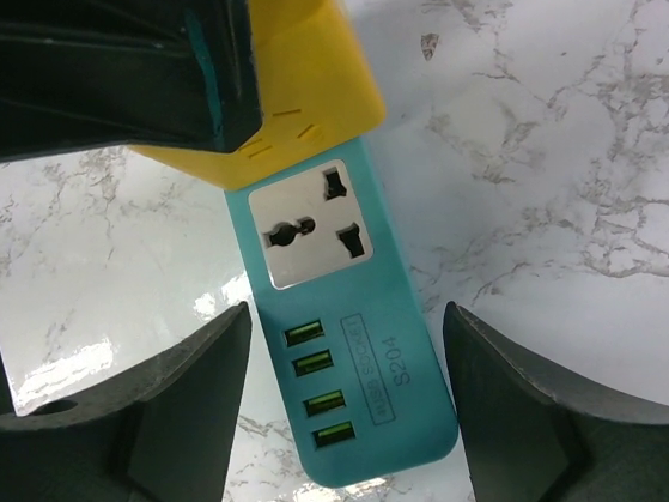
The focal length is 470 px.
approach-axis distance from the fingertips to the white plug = 0.9 inches.
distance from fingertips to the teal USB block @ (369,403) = 1.1 inches.
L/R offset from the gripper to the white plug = Left by 0.5 inches.
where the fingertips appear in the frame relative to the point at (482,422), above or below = Above.
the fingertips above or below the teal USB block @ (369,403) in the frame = Above.
